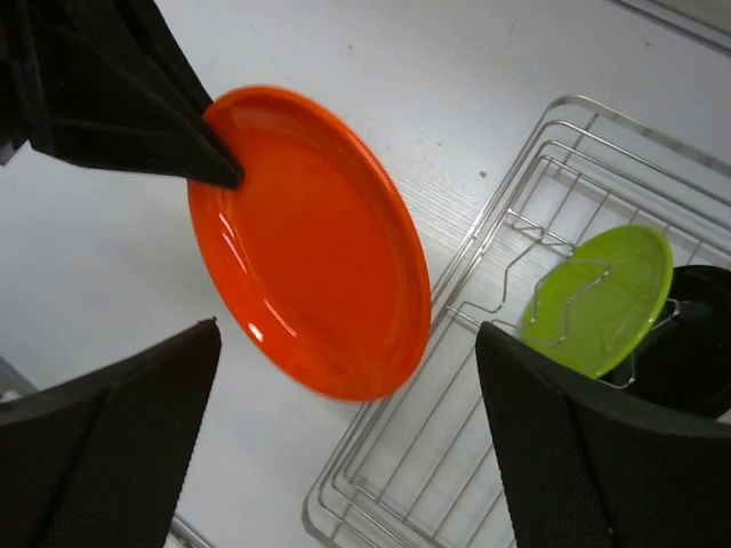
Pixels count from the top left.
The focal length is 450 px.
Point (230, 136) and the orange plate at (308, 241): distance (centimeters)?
6.0

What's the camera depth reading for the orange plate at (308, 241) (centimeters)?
21.0

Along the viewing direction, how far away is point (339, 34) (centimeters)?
49.7

